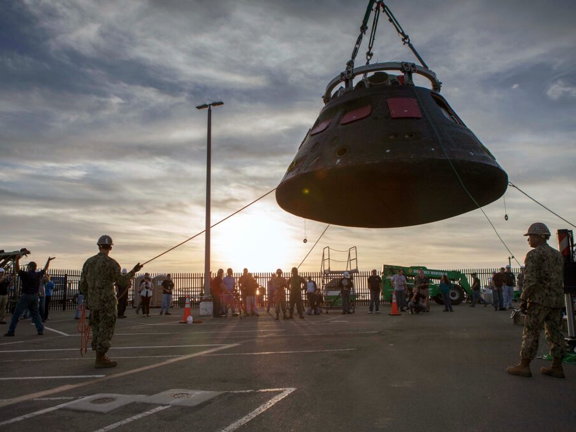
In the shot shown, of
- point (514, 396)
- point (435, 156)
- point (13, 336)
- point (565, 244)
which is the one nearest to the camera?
point (514, 396)

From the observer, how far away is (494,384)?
482cm

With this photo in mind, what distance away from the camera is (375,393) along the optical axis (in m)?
4.42

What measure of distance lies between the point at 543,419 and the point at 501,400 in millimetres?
613

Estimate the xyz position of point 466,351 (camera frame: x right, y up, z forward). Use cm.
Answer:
(290, -220, 709)

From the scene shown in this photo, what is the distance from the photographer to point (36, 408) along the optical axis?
4.01 m

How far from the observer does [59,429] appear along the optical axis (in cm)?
338

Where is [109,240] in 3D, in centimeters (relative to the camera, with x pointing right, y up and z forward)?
(-281, -39, 682)

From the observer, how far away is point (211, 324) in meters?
13.6

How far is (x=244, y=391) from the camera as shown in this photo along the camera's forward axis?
14.8ft

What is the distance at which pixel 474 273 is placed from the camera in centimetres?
2452

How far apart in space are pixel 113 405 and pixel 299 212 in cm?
443

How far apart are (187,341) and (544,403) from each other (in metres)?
6.85

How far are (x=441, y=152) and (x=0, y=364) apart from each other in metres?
7.23

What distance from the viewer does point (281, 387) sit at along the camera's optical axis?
468 centimetres

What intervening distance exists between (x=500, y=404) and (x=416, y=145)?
9.90 ft

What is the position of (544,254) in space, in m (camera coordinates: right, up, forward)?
(3.37, -0.50, 5.71)

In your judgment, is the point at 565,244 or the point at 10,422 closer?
the point at 10,422

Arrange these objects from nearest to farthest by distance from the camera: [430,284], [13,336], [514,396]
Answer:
1. [514,396]
2. [13,336]
3. [430,284]

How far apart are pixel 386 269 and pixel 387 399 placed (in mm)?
22374

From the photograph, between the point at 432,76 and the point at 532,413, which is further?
the point at 432,76

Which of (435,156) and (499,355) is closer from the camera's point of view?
(435,156)

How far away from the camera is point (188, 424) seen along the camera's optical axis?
347cm
